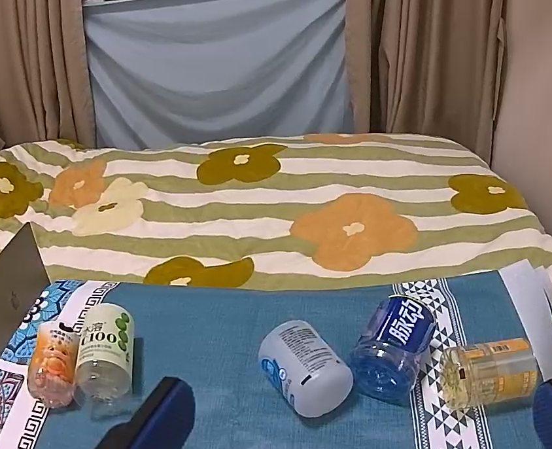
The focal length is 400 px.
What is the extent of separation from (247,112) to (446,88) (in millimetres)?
808

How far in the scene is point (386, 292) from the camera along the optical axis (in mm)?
481

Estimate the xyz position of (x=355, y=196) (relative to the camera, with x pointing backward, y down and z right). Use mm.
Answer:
(-1029, -75, 204)

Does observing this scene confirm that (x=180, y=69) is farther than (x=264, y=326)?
Yes

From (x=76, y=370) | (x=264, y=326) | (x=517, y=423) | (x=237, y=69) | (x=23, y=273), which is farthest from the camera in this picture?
(x=237, y=69)

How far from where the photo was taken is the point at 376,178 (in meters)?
1.10

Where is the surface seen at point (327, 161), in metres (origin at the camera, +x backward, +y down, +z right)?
(-1.183, -0.188, 0.151)

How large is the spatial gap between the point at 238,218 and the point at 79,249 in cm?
44.4

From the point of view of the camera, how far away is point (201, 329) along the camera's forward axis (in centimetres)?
46.0

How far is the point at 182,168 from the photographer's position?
1.24 m

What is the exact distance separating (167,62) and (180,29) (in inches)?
5.75

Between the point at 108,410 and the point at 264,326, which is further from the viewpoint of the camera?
the point at 264,326

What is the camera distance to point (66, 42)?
136.2 centimetres

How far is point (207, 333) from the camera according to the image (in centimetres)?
45.4

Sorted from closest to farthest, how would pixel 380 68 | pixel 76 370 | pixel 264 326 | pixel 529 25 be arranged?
pixel 76 370 < pixel 264 326 < pixel 529 25 < pixel 380 68

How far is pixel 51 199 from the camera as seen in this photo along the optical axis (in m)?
1.23

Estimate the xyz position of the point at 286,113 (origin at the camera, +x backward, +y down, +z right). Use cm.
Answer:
(-164.3, -46.3, 3.0)

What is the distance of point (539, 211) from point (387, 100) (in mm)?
719

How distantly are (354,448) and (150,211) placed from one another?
2.950 feet

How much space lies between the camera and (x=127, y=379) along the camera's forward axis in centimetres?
37.2

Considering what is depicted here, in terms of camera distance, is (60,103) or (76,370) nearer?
(76,370)

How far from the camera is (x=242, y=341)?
17.20 inches

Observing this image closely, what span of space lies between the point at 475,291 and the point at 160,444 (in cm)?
46.1
